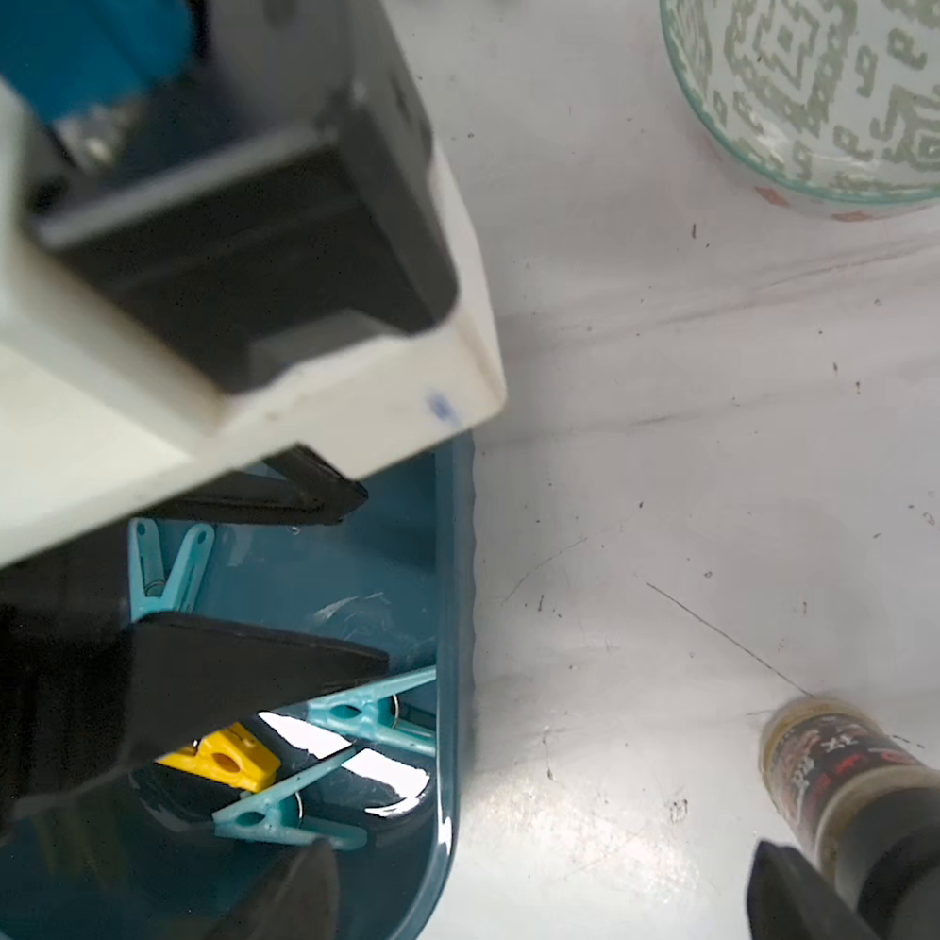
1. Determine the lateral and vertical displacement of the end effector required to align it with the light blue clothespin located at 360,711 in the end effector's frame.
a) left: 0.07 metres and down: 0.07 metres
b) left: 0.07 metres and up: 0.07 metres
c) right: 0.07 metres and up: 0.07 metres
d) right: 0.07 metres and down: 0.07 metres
a)
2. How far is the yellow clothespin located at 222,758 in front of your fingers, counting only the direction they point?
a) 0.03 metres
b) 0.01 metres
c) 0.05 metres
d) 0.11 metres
d)
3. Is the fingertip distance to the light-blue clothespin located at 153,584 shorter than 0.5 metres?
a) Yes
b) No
a)
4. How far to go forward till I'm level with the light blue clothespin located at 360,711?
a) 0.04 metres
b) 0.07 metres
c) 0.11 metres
c)
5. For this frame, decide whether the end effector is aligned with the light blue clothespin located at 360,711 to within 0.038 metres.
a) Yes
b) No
b)
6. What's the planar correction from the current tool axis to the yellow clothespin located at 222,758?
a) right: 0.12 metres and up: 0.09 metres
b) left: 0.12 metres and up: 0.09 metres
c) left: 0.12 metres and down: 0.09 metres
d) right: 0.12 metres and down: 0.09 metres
c)
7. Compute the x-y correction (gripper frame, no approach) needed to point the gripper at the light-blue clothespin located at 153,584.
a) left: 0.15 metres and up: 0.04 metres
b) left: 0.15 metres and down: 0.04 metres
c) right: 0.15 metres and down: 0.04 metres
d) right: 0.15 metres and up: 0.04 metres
b)
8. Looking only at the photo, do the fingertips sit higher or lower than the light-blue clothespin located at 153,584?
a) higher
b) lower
b)
